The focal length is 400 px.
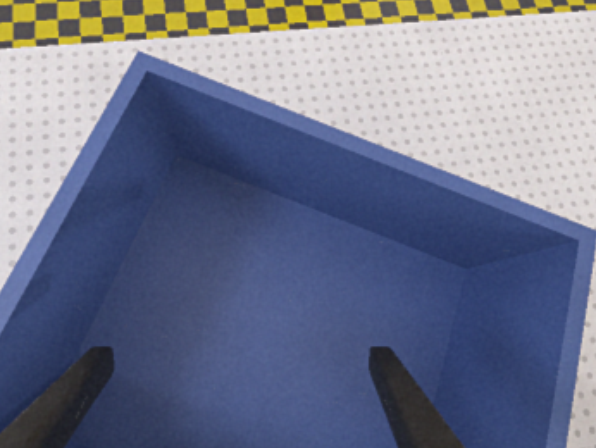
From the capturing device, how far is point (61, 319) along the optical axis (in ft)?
0.52

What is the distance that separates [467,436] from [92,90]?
0.26 meters

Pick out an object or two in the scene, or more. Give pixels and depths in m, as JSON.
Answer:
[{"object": "bin", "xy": [264, 335], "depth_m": 0.205}]

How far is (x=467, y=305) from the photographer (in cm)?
21.4

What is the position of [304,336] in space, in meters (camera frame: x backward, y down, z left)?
(-0.207, 0.058, -0.003)

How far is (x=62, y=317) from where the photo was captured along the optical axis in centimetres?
15.8

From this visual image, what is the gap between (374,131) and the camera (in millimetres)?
247

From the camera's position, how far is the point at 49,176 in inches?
8.29

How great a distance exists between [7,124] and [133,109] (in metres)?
0.12

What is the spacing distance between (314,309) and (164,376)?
0.267 ft

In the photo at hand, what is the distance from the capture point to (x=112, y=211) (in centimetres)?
16.6

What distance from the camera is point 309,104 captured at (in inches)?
9.65

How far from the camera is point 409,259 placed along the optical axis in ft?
0.74

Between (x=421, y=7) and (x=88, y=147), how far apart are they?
113.3 centimetres

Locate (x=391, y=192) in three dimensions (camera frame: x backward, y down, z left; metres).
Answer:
(-0.173, -0.013, -0.039)
